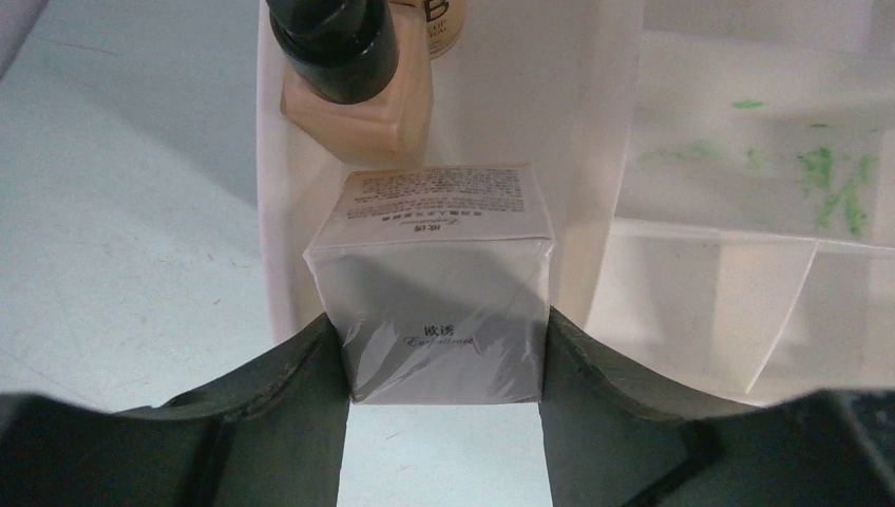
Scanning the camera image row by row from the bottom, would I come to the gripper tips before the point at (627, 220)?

yes

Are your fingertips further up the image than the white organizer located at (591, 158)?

no

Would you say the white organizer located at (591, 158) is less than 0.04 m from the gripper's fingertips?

no

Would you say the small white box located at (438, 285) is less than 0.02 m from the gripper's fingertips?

no

